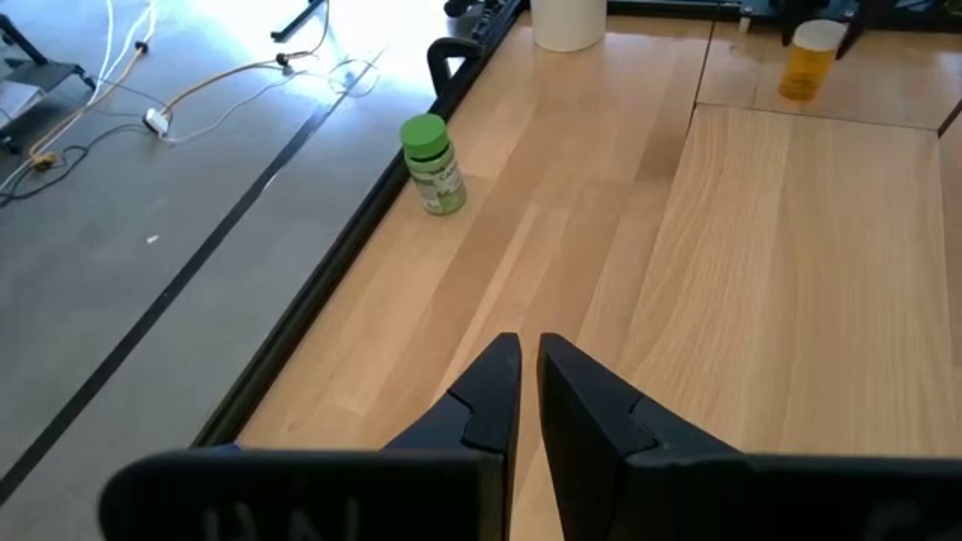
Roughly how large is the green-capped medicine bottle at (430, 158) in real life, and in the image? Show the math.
Actual size ≈ 10.1 cm
Edge pixels: (416, 116), (449, 213)
Size in pixels = √((449 − 416)² + (213 − 116)²) = 102 px
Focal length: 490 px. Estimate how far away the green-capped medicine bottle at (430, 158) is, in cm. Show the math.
Depth = focal length × actual size / size in pixels = 490 × 10.1 / 102 = 48.5 cm
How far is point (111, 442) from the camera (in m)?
1.372
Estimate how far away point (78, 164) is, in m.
2.205
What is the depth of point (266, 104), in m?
2.249
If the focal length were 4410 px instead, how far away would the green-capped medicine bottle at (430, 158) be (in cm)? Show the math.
Depth = focal length × actual size / size in pixels = 4410 × 10.1 / 102 = 436.7 cm
